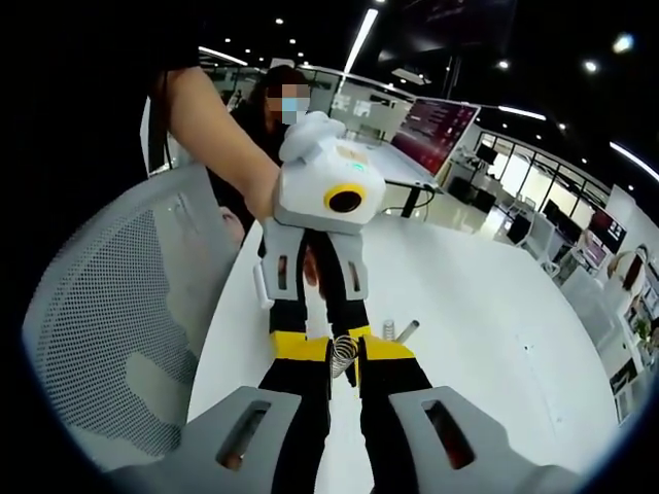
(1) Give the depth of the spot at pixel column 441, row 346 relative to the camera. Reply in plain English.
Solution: It's about 289 mm away.
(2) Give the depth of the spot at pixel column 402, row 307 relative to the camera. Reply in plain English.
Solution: It's about 345 mm away.
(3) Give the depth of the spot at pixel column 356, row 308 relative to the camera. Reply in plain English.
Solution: It's about 165 mm away.
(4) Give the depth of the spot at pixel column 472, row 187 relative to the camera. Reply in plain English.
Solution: It's about 4207 mm away.
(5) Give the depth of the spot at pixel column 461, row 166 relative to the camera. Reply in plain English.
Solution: It's about 4304 mm away.
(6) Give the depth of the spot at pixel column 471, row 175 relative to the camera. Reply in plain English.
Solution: It's about 4285 mm away.
